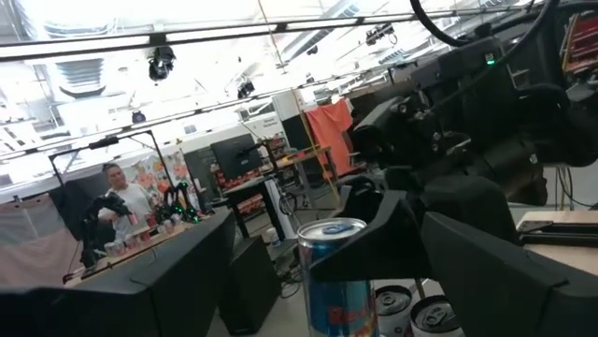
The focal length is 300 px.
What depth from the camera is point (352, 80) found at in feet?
17.117

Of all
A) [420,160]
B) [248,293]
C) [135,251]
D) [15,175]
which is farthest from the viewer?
[15,175]

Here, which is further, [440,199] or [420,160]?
[420,160]

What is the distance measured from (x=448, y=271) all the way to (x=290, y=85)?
17.372ft

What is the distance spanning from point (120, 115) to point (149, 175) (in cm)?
159.3

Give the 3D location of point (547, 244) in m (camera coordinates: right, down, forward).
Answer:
(0.536, 0.160, 0.654)

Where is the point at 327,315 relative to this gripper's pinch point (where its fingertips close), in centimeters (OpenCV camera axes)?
(0.7, 7.9, 9.6)

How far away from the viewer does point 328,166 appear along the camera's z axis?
472.7 centimetres

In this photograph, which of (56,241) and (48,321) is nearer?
(48,321)

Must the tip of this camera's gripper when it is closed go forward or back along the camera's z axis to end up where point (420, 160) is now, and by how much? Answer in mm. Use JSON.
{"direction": "forward", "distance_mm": 111}

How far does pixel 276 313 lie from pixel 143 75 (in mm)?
3569

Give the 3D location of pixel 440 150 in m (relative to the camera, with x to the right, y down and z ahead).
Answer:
(0.102, -0.016, 0.222)

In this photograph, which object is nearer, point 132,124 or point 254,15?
point 254,15

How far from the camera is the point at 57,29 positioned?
2521 mm

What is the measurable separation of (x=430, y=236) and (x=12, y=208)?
4.658 m

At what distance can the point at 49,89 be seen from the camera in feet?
11.806

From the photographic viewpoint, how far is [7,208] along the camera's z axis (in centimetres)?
335.0

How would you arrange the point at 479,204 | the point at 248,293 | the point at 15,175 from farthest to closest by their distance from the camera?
the point at 15,175 → the point at 248,293 → the point at 479,204

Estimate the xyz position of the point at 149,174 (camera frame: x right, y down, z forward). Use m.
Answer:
(-1.696, 0.035, 3.348)

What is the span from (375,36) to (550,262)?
5.633 meters

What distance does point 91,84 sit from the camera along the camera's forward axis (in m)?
3.688

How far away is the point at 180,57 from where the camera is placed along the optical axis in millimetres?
4210

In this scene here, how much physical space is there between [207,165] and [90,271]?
6.058ft

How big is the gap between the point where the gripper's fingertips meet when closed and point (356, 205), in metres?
0.159

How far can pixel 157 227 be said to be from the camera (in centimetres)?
294.5

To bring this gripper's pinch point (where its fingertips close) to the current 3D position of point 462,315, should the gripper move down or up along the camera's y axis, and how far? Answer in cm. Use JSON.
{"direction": "down", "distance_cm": 2.1}

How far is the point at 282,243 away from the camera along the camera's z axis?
3.649 m
